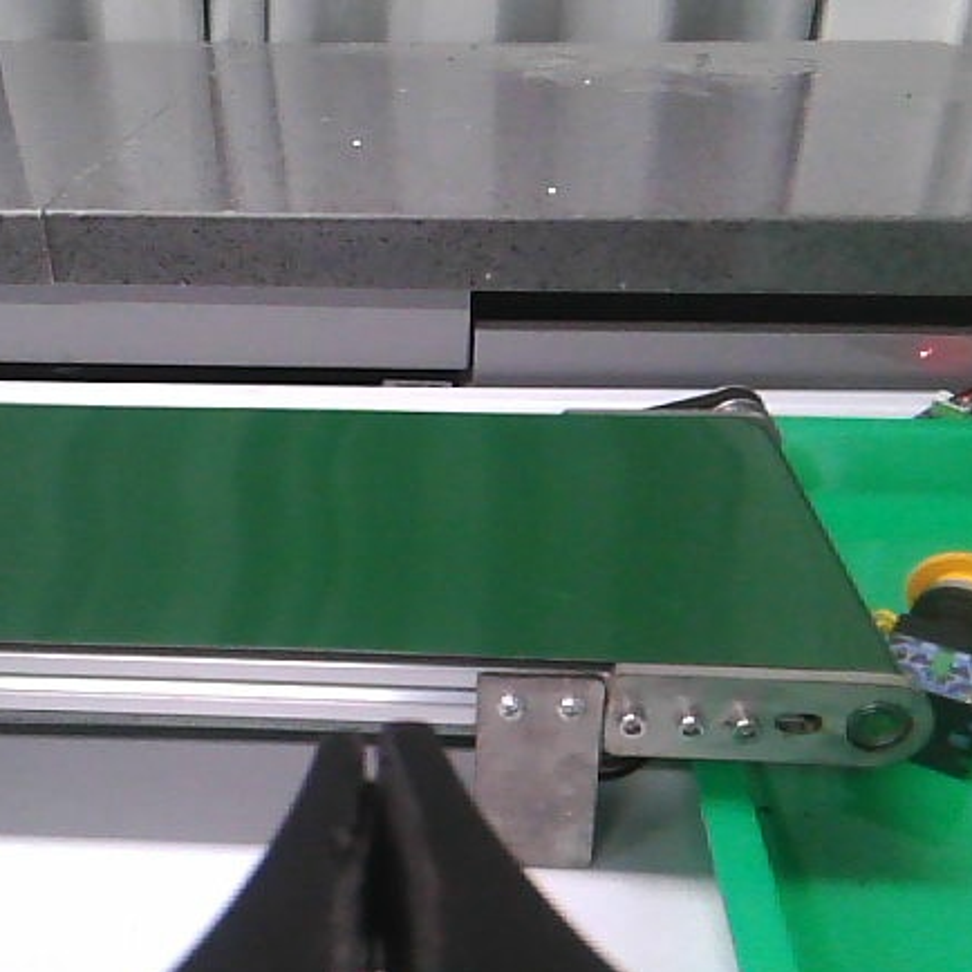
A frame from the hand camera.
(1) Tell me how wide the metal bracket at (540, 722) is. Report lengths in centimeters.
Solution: 3 cm
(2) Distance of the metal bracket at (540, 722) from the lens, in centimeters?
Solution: 29 cm
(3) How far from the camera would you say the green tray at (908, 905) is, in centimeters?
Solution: 30 cm
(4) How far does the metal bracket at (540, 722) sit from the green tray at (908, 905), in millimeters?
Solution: 113 mm
